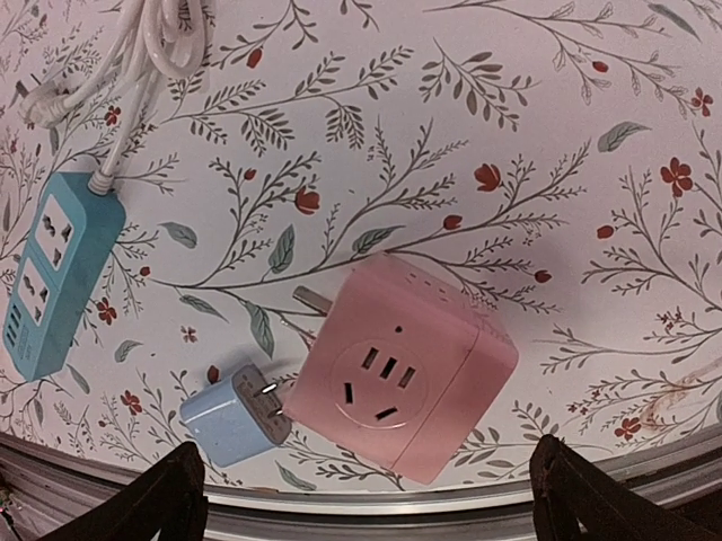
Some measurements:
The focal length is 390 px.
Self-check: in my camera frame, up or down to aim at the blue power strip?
Up.
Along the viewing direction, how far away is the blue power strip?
16.8cm.
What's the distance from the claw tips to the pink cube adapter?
3.3cm.
